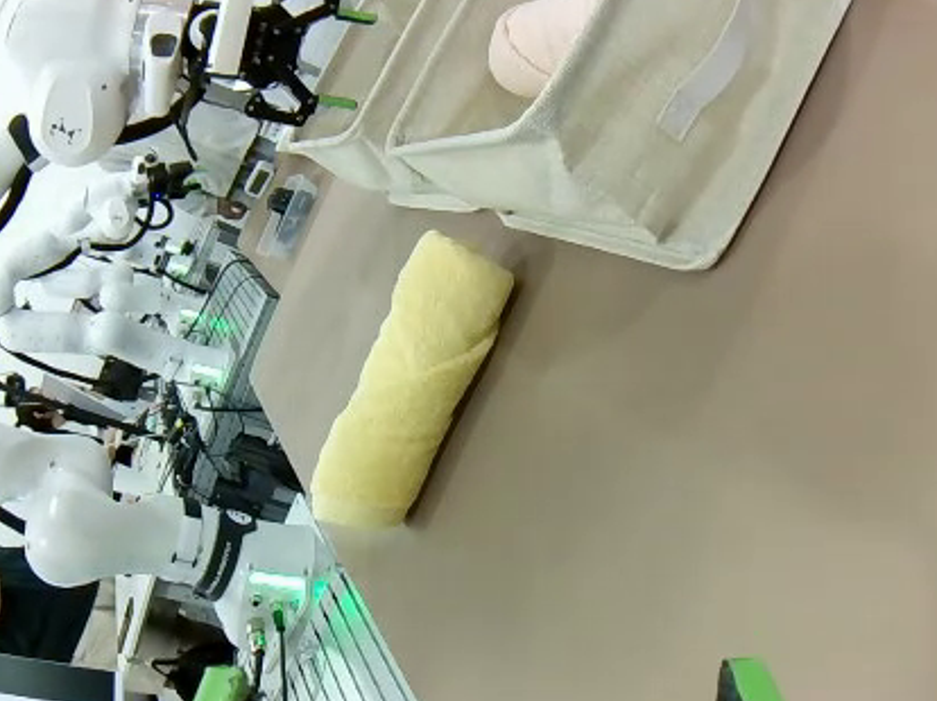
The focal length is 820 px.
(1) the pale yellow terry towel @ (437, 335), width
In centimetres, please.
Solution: 7.2 cm.
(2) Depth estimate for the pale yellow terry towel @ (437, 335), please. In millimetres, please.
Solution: 553 mm.
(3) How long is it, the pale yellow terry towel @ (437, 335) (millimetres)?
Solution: 213 mm.
